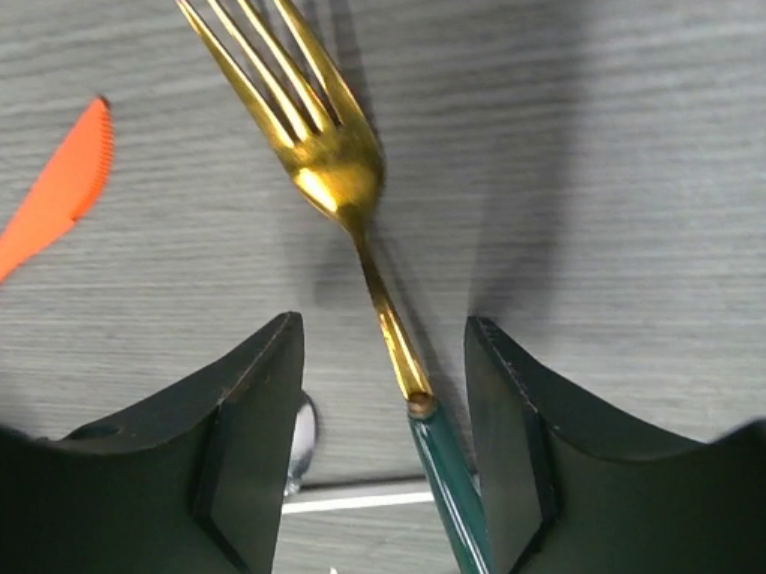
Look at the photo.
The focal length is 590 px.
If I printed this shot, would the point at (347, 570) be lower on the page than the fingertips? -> yes
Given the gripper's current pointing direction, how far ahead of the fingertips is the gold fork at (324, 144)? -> 2.0 centimetres
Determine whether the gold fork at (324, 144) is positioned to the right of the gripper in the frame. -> no
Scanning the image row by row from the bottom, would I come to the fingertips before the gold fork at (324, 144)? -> yes
